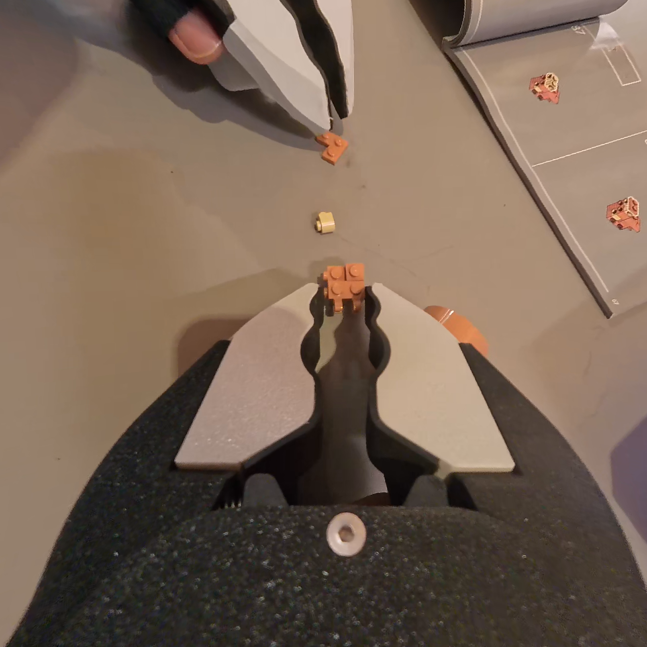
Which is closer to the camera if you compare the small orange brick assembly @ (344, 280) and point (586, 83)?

small orange brick assembly @ (344, 280)

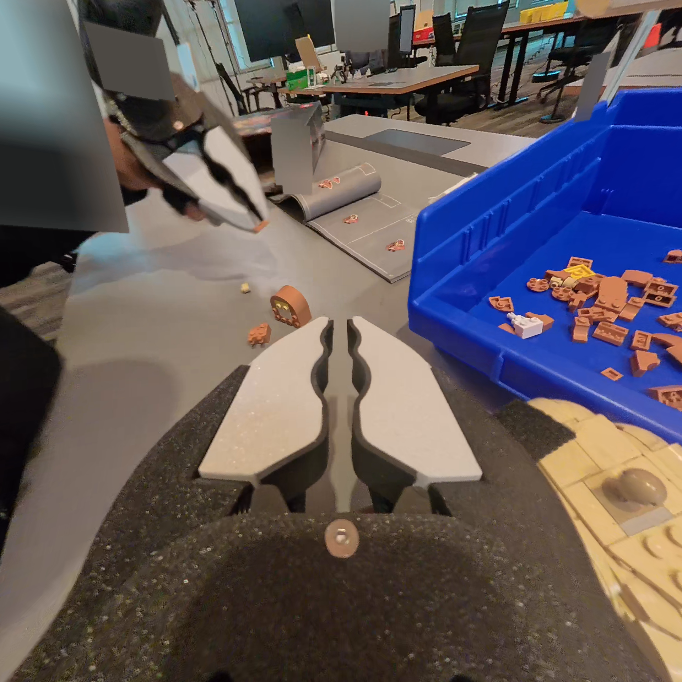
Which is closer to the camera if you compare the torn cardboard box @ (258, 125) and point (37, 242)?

point (37, 242)

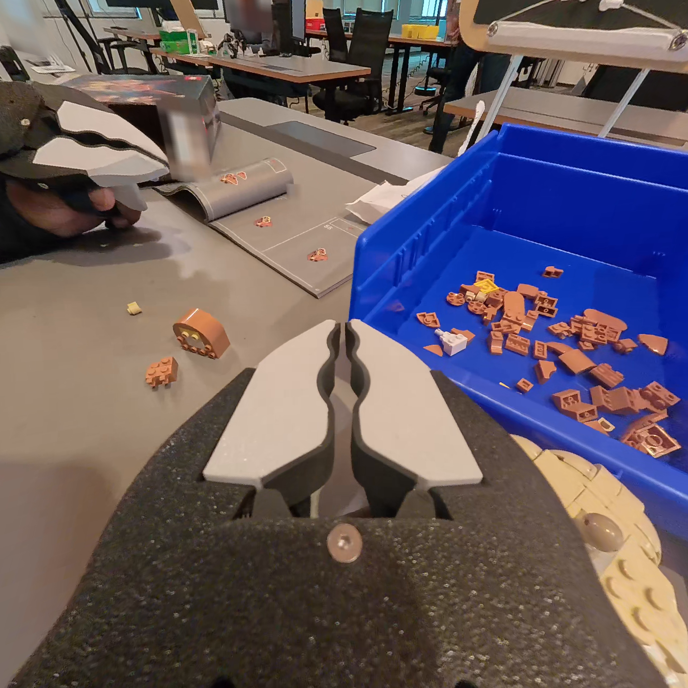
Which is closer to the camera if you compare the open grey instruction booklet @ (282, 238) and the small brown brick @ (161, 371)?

small brown brick

